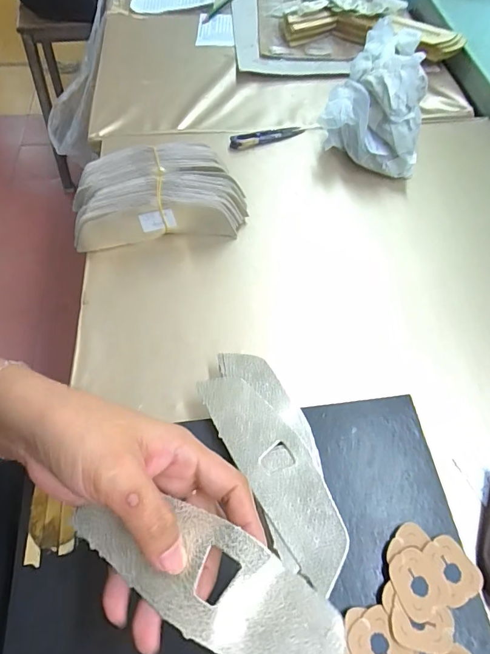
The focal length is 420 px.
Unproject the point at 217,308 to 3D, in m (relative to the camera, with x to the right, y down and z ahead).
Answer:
(-0.028, -0.019, 0.424)

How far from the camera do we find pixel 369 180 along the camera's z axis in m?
0.51

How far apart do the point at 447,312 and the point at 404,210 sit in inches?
5.63

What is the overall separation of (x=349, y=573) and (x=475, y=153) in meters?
0.59

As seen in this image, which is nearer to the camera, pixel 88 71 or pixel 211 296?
pixel 211 296

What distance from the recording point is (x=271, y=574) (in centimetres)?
20.3

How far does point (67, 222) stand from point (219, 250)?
1.36 metres

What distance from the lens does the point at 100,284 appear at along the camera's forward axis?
426 millimetres

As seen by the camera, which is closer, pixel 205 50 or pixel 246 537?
pixel 246 537

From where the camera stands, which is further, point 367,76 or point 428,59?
point 428,59

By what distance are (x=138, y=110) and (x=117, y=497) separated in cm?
55.1

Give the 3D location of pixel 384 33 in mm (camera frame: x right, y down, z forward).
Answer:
(164, -344, 492)

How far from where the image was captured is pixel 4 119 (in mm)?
1651

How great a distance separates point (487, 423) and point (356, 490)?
142 millimetres

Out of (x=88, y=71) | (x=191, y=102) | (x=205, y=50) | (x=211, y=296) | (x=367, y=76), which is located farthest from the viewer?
(x=88, y=71)

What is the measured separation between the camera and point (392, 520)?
29.8cm

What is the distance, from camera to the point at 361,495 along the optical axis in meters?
0.31

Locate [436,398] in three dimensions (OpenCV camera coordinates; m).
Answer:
(0.170, 0.064, 0.372)

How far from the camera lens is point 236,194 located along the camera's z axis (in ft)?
1.46

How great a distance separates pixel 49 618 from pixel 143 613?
0.11 meters

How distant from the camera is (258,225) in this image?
1.559 feet

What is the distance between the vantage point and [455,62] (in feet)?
2.04

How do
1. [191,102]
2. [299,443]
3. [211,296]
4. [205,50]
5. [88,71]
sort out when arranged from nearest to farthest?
[299,443]
[211,296]
[191,102]
[205,50]
[88,71]
